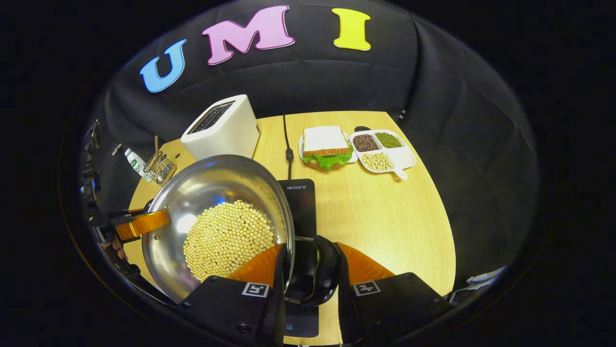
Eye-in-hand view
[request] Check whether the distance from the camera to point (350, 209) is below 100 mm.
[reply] no
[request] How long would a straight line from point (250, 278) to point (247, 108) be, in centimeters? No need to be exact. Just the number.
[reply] 44
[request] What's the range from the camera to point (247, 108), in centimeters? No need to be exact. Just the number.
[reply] 38
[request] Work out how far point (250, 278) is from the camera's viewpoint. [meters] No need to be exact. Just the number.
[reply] 0.07
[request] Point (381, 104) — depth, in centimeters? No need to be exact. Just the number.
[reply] 65
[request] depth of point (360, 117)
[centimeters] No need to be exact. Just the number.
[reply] 49
